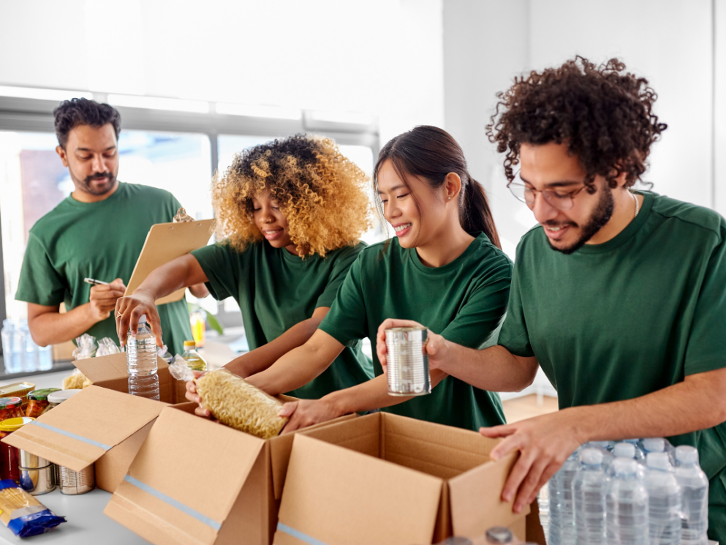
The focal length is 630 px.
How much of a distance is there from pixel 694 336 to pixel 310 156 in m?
1.35

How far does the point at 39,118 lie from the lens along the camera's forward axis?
3605 mm

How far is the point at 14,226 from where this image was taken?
3.60 m

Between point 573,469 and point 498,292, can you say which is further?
point 498,292

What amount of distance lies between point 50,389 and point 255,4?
124 inches

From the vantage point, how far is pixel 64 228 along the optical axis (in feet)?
8.91

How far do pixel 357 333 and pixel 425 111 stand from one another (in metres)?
3.25

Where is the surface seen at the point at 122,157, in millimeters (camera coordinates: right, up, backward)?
(-1524, 727, -4007)

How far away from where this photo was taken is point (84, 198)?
2766 millimetres

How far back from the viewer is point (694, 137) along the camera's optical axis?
163 inches

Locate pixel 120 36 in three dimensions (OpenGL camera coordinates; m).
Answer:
(-1.39, 1.35, -3.61)

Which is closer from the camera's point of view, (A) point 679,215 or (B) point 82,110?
(A) point 679,215

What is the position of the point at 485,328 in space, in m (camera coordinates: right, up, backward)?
(0.30, -0.14, -1.58)

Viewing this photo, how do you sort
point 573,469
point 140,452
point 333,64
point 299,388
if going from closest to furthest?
point 573,469, point 140,452, point 299,388, point 333,64

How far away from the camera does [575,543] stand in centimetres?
103

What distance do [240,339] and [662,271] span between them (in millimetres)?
3403

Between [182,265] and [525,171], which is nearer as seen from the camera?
[525,171]

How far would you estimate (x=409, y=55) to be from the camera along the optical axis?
4738 mm

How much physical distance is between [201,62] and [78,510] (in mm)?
3160

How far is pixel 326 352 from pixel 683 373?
0.90 meters

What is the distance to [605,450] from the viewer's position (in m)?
1.04

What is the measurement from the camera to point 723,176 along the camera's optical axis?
3.99 meters

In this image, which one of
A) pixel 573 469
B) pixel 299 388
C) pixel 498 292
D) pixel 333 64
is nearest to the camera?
pixel 573 469
